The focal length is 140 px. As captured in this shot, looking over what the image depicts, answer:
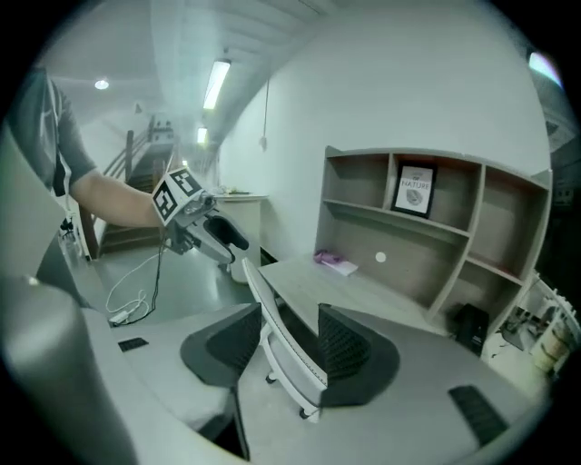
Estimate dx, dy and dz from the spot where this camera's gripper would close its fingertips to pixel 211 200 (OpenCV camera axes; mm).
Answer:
(-150, -123, 139)

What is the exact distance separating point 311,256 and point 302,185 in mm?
523

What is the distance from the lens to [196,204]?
217mm

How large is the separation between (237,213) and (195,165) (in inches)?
160.26

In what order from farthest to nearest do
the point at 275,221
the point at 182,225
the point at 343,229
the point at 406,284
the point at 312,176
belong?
the point at 275,221 → the point at 312,176 → the point at 343,229 → the point at 406,284 → the point at 182,225

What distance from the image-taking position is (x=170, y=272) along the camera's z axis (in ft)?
3.887

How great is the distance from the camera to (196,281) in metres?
1.135

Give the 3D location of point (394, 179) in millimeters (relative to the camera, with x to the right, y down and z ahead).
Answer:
(408, -221, 442)

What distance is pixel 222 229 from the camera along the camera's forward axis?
267 mm

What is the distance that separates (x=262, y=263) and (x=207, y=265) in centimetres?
64.7

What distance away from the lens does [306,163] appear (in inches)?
35.79

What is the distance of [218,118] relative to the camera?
96.76 inches

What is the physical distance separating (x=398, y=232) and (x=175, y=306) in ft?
4.973

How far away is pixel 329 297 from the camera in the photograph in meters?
0.505

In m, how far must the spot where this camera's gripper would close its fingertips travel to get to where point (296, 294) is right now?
0.447

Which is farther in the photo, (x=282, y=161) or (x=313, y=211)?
(x=282, y=161)

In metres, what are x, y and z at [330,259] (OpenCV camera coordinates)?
(0.214, 0.128, 0.711)

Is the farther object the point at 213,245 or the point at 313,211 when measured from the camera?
the point at 313,211

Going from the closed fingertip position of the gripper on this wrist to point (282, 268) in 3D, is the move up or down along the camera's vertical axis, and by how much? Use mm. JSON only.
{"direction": "down", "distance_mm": 116}

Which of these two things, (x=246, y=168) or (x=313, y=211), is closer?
(x=313, y=211)

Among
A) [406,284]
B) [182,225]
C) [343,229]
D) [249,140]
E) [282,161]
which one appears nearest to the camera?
[182,225]

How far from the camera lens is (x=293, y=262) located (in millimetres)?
751

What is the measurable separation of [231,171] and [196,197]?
2774 millimetres

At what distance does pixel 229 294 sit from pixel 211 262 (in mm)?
644

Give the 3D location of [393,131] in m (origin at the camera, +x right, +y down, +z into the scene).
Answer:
(0.453, -0.461, 0.432)

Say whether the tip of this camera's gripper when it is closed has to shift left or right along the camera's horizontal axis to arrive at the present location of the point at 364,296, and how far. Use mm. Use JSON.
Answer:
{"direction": "right", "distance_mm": 314}

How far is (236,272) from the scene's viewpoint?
117.9cm
